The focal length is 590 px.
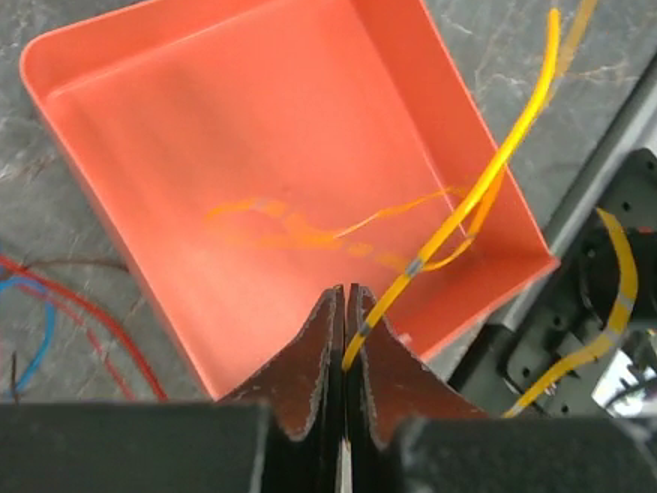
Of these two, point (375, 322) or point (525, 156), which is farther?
point (525, 156)

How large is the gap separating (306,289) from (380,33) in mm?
150

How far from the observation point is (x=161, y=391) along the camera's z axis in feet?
0.96

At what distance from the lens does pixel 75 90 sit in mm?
280

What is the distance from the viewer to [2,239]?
270mm

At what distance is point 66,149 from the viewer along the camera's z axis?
0.23m

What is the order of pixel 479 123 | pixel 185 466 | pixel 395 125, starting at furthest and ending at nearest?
pixel 395 125, pixel 479 123, pixel 185 466

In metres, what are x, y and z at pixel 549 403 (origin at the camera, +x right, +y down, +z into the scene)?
(0.139, 0.098, 0.364)

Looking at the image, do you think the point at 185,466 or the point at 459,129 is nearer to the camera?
the point at 185,466

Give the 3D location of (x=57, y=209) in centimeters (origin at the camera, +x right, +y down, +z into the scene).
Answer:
(-12.7, -1.8, 27.9)

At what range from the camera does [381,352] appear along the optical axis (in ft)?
0.32

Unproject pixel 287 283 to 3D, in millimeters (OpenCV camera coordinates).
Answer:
(-22, 20, 316)

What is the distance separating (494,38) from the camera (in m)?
0.38

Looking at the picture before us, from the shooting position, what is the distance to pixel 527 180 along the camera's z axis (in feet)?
1.25

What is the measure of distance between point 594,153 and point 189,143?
285 millimetres

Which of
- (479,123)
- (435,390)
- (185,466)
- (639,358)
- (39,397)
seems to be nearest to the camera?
(185,466)

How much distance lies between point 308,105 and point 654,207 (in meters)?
0.26

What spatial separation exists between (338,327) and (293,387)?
2.9 centimetres

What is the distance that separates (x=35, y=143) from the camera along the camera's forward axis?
27.6 centimetres

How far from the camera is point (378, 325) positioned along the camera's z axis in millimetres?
114

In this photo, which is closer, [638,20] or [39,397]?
[39,397]

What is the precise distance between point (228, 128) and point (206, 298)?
3.51 inches

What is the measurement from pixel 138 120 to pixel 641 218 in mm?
336
